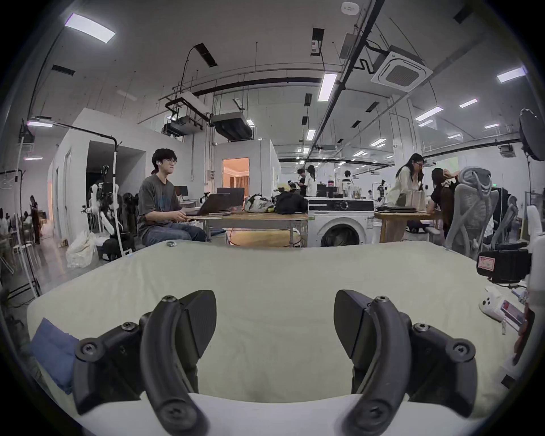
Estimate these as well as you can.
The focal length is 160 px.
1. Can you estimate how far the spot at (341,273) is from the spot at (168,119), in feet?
20 feet
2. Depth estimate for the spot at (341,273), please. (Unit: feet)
2 feet
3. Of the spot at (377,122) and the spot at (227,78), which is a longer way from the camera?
the spot at (377,122)
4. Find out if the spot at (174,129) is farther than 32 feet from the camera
no
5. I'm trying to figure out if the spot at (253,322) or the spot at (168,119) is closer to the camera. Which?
the spot at (253,322)
